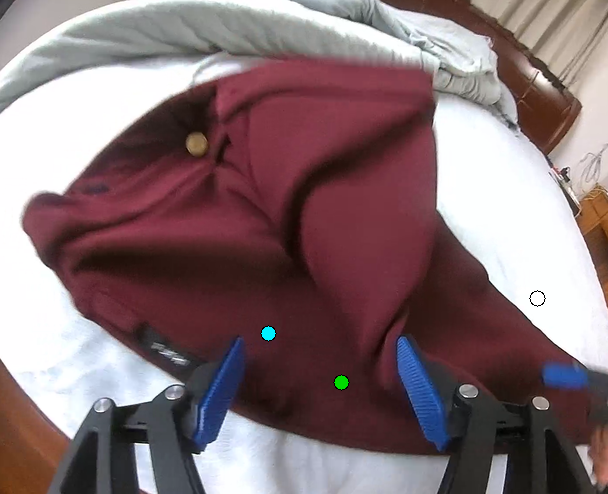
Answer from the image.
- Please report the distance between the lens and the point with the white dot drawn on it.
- about 32.2 cm
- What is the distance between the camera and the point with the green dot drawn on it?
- about 15.3 cm
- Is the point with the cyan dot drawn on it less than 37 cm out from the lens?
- yes
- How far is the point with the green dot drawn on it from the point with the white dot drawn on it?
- about 40.5 cm
